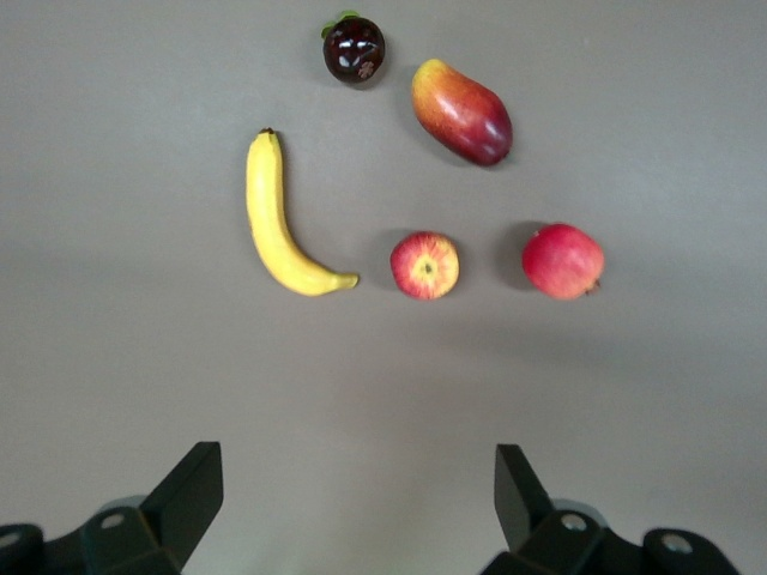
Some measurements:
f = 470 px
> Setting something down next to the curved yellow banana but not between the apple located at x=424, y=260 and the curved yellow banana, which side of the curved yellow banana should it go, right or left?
left
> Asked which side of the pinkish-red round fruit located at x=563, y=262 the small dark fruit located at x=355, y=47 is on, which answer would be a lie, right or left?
right
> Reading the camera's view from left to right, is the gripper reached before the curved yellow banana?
no
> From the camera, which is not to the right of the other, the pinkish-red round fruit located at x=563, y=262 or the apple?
the apple
